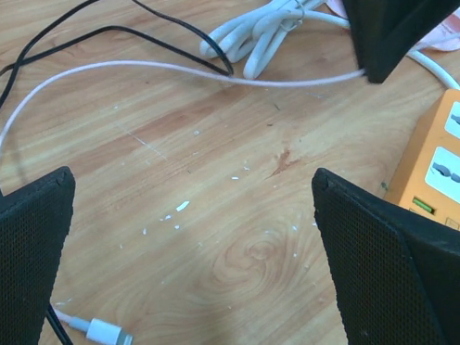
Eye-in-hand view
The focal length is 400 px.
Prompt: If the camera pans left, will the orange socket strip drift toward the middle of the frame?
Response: no

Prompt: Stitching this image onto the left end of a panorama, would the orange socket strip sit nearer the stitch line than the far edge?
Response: yes

